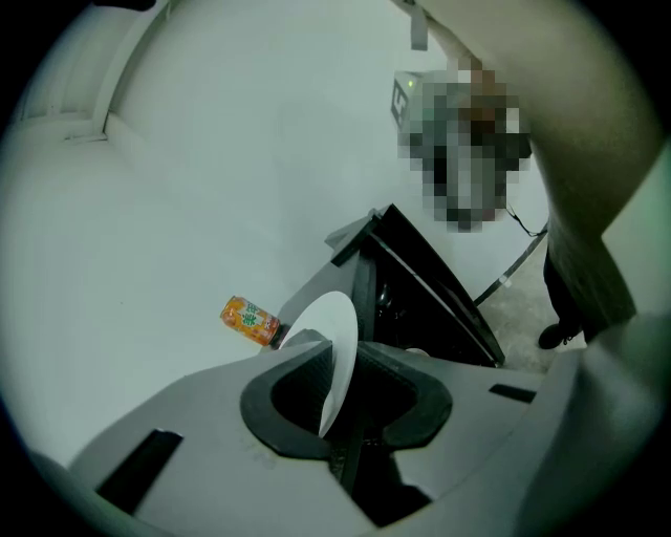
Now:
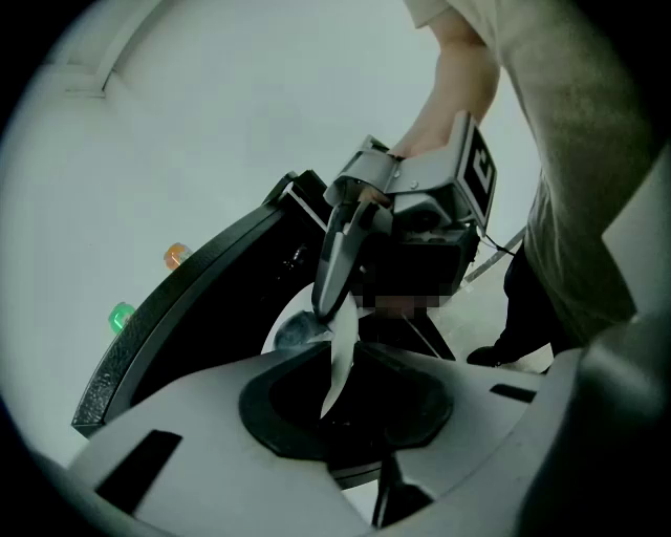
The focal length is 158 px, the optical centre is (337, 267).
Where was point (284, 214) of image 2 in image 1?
[375, 262]
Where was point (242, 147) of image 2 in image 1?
[271, 172]
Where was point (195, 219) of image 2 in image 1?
[230, 254]
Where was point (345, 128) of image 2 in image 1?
[378, 139]
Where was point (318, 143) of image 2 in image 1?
[352, 159]
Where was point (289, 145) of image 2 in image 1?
[322, 164]
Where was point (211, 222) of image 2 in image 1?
[248, 255]
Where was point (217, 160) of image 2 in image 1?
[245, 190]
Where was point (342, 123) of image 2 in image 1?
[374, 134]
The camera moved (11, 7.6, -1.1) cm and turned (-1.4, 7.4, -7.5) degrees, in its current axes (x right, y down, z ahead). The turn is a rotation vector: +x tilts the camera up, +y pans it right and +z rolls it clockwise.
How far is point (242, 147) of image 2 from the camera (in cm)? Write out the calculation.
In image 1: (271, 172)
Lens distortion: too large to triangulate
Depth by eye ≈ 46.8 cm
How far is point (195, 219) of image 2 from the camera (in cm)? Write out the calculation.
In image 1: (230, 254)
Lens distortion: too large to triangulate
Depth by eye ≈ 54.5 cm
